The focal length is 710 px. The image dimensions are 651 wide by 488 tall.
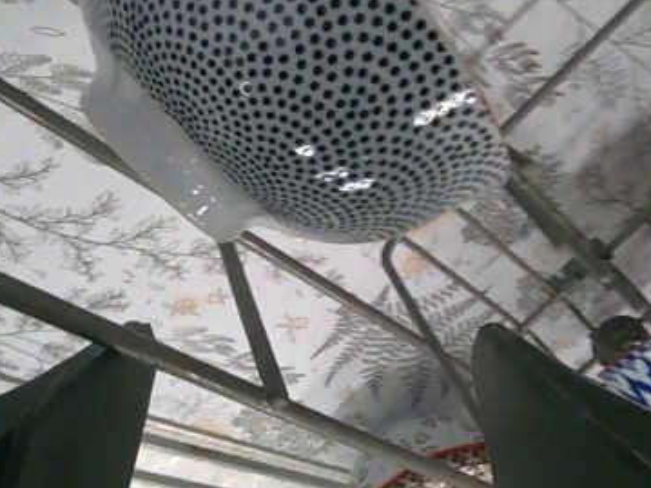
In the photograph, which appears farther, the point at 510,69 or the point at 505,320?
the point at 505,320

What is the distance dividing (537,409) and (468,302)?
0.312m

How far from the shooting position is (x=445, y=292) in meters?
0.397

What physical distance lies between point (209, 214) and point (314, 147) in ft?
0.114

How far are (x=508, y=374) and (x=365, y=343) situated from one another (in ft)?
0.949

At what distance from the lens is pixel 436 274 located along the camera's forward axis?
0.385 metres

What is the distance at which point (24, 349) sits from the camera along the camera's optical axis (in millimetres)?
329

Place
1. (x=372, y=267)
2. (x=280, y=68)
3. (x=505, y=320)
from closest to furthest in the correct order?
(x=280, y=68) → (x=372, y=267) → (x=505, y=320)

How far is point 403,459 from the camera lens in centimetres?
17.7

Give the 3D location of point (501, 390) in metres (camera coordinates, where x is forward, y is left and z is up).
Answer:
(0.119, -0.030, -0.025)

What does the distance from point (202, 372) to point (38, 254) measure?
0.193m

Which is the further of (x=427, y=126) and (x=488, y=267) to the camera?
(x=488, y=267)

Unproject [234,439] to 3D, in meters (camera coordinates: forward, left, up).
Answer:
(0.419, 0.054, -0.116)

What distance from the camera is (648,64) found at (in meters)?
0.340

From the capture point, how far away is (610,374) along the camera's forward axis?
349mm

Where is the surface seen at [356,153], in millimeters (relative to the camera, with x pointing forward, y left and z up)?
(129, -6, 16)

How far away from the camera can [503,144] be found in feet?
0.452

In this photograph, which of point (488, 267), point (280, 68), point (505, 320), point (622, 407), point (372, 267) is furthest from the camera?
point (505, 320)

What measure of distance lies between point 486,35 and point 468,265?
0.134m

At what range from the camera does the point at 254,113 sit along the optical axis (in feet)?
0.410

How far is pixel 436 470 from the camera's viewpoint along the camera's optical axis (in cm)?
18.6

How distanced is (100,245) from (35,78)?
0.265 ft
